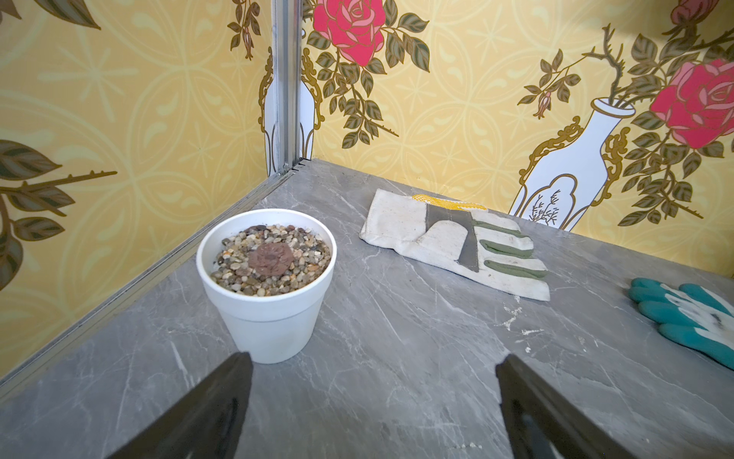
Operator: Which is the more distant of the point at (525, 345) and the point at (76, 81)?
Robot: The point at (525, 345).
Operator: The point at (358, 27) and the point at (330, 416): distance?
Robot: 501 millimetres.
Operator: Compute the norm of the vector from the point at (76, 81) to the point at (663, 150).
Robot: 752 millimetres.
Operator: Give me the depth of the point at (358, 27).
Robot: 430 millimetres.
